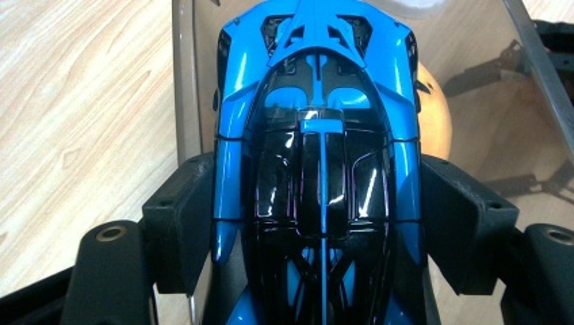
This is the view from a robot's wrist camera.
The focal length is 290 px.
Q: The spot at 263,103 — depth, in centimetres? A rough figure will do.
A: 9 cm from the camera.
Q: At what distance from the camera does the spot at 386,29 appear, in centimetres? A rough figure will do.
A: Somewhere near 9 cm.
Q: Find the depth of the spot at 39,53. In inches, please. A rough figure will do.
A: 11 in or so.
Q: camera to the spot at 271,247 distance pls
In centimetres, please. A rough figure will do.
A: Depth: 8 cm.
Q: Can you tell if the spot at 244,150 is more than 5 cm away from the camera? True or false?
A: True.
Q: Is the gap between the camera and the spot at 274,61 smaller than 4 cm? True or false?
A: False.
